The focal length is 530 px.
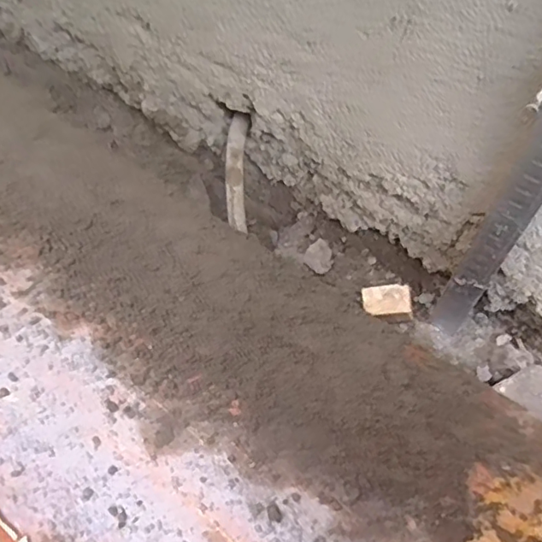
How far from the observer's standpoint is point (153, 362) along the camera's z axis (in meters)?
0.488

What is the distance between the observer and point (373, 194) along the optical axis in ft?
1.907

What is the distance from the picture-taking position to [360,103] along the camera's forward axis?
0.490 metres

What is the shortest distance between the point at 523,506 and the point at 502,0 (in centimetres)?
39.0

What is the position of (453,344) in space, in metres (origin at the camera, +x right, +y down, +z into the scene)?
(0.211, 0.086, 0.615)

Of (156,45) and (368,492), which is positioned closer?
(368,492)

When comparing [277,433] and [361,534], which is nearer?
[361,534]

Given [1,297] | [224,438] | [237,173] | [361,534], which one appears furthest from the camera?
[237,173]

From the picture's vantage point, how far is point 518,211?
43.9 cm

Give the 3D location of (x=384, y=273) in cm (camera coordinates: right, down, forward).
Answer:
(14.6, 0.3, 68.3)

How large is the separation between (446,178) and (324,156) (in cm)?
13.7

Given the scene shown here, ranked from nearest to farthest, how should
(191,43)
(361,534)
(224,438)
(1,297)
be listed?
(361,534)
(224,438)
(1,297)
(191,43)

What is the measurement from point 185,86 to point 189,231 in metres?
0.176

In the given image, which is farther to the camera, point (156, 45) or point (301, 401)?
point (156, 45)

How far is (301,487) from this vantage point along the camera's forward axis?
0.423 meters

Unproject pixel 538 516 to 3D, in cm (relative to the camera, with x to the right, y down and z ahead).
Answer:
(21.8, 20.0, 43.3)

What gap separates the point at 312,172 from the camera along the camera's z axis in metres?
0.619

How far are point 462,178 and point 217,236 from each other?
27.6 centimetres

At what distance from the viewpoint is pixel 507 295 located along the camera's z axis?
0.560m

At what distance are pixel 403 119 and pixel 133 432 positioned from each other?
35.5 centimetres

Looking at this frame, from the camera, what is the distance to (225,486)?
41.3 cm

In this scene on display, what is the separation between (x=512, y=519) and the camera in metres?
0.429

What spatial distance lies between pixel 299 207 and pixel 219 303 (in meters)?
0.216
